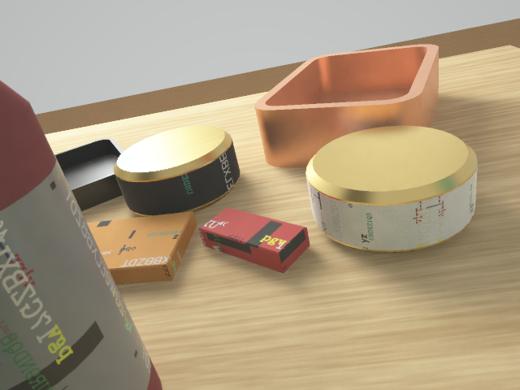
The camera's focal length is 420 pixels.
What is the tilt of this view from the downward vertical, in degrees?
62°

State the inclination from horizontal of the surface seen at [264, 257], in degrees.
90°

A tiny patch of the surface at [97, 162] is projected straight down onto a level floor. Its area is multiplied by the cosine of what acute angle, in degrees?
1°

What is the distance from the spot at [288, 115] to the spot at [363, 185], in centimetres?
10.9 cm

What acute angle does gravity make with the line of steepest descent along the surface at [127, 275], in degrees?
0°

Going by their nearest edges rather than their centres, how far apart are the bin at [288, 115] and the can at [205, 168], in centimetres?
2.3 cm

